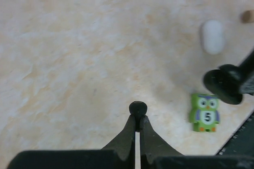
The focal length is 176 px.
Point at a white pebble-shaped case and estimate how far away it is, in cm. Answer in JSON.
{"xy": [212, 36], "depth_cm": 32.9}
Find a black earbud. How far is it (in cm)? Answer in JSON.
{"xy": [138, 108], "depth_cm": 14.3}
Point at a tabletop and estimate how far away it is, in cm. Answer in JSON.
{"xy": [45, 61], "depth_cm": 26.1}
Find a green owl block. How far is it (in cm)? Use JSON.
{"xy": [205, 112], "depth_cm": 31.4}
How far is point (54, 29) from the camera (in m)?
0.269
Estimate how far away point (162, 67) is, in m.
0.317
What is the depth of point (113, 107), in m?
0.285
